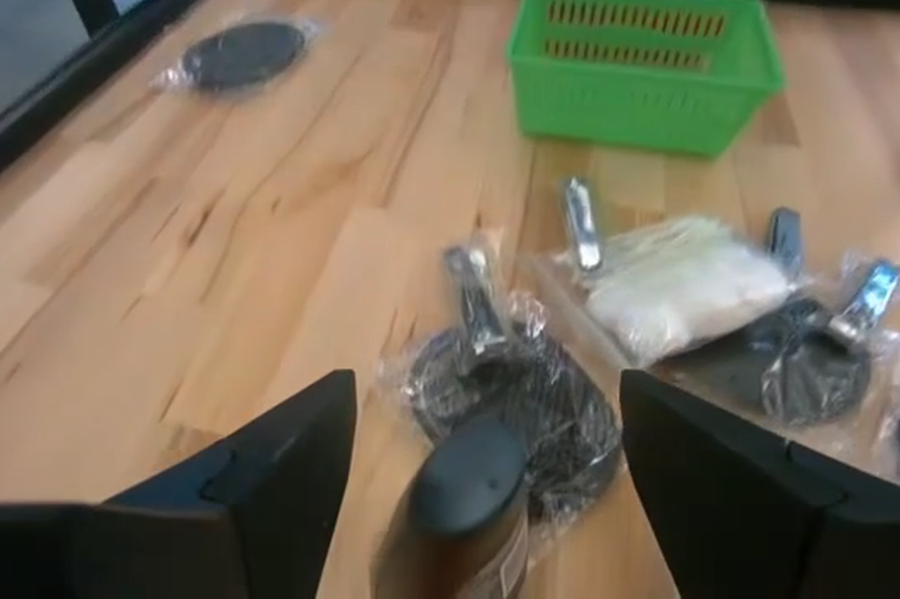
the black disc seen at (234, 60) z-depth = 16 inches
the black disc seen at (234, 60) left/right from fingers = 7 inches left
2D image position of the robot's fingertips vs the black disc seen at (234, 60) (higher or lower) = lower
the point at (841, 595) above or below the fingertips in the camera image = below
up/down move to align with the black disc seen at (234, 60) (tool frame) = 3 inches up
